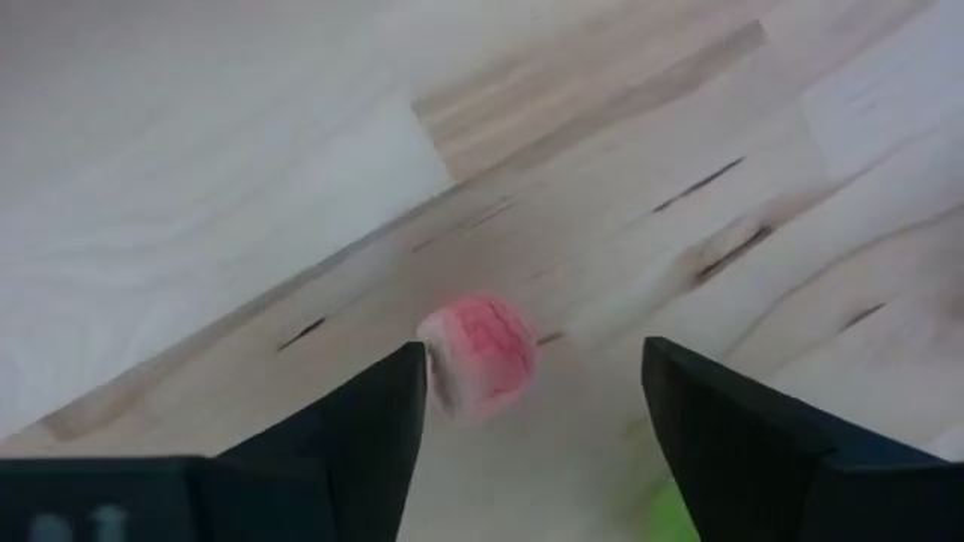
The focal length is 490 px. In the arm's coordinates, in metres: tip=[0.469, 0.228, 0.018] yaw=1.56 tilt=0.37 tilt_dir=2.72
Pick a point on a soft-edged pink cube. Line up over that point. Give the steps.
Soft-edged pink cube: pixel (473, 333)
Where the gripper would land: (529, 358)
Offset right in the image ≈ -0.013 m
Offset up in the image ≈ 0.006 m
Image right, in the arm's axes = (cos(yaw), sin(yaw)) = (cos(1.56), sin(1.56)) = (0.011, 1.000)
Image up, in the arm's axes = (-sin(yaw), cos(yaw)) = (-1.000, 0.011)
Move = offset right × image right + offset up × image up = -0.013 × (0.011, 1.000) + 0.006 × (-1.000, 0.011) = (-0.006, -0.013) m
New position = tip + move = (0.469, 0.228) + (-0.006, -0.013) = (0.463, 0.215) m
Distance to move = √((-0.006)² + (-0.013)²) = 0.014 m
Already lined up (within 0.02 m)? 0.014 < 0.02, so yes
